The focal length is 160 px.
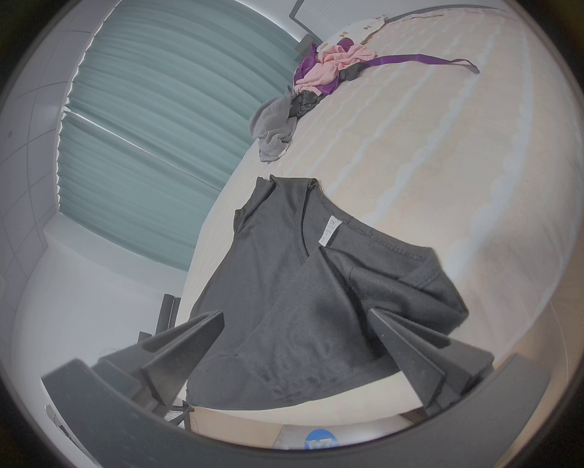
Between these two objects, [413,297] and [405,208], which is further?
[405,208]

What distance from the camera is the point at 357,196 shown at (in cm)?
15.9

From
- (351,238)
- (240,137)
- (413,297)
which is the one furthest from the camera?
(240,137)

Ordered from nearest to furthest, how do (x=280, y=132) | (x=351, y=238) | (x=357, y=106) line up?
(x=351, y=238) < (x=357, y=106) < (x=280, y=132)

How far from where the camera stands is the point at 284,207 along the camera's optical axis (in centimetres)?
25.3

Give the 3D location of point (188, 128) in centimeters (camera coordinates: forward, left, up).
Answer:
(121.5, 102.5, 104.4)

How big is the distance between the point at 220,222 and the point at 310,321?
2.208 ft

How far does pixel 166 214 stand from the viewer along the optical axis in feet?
5.543

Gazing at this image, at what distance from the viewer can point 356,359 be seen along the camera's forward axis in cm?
8.4

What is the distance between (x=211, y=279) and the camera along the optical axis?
408 mm

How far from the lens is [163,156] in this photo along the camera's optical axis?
1289 millimetres

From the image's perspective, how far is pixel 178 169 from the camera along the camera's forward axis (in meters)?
1.427

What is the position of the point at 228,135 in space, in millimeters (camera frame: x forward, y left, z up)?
(1364, 637, 989)

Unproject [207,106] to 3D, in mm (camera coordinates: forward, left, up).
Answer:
(1141, 804, 1212)

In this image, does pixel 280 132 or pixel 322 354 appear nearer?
pixel 322 354

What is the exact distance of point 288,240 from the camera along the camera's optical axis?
0.213 metres

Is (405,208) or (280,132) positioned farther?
(280,132)

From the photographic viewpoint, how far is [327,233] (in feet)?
0.537

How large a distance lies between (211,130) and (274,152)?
4.674 ft

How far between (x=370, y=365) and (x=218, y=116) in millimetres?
1841

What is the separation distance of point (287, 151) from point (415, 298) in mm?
404

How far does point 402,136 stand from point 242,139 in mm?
1666

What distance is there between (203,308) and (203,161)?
1607 millimetres
